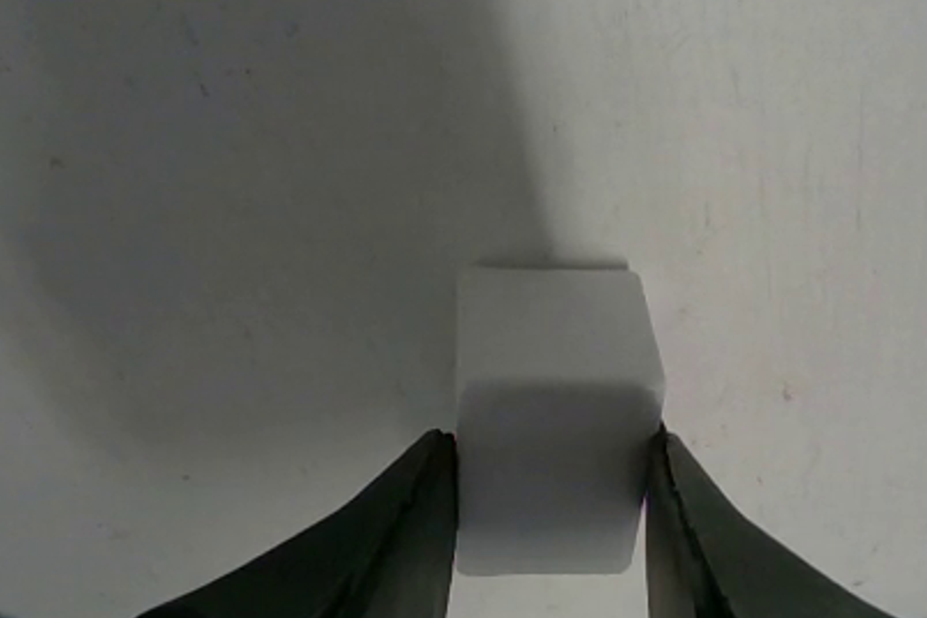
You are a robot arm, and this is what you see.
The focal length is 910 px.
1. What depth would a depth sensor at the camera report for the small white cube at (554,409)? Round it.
13 cm, roughly.
